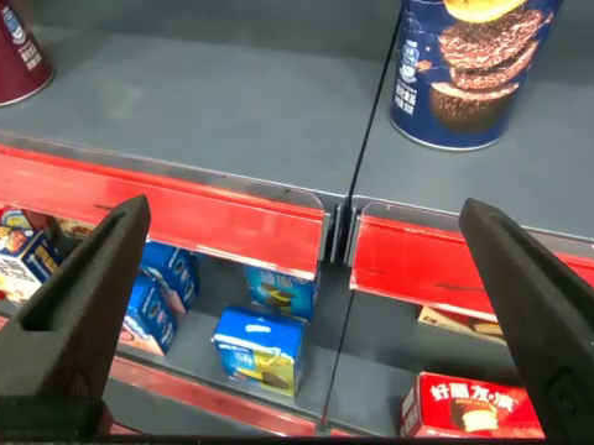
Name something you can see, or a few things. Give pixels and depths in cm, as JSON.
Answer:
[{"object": "red box", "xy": [467, 408], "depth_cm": 43.4}, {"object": "red shelf-edge strip", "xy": [232, 223], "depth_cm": 22.6}]

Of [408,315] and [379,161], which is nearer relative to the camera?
[379,161]

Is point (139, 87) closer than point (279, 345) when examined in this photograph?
Yes

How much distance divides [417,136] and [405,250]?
0.075 meters

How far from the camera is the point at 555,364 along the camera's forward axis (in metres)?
0.084

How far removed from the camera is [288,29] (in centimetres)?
34.0

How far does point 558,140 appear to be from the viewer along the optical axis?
0.792ft

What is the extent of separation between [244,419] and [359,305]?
23.5cm

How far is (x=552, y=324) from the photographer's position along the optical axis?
0.085 metres

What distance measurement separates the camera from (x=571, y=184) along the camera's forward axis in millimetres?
218

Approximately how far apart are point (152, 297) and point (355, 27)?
394mm

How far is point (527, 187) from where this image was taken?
8.58 inches

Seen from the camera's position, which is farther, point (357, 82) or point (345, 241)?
point (357, 82)

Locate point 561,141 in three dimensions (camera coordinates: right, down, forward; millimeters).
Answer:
(153, -47, 241)

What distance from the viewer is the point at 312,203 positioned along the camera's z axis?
8.45 inches

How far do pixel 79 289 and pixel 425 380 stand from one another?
0.447 metres

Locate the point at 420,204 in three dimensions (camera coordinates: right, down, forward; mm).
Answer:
(63, -9, 212)

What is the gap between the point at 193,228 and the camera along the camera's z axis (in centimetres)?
23.4
